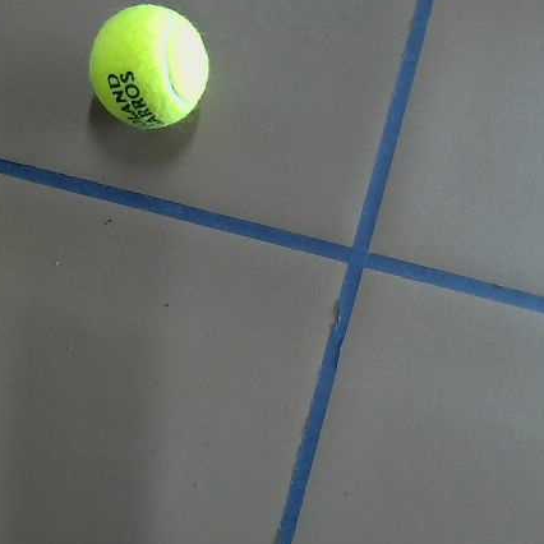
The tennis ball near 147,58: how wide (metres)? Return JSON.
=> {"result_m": 0.066}
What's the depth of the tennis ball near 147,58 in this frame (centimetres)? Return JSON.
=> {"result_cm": 31.1}
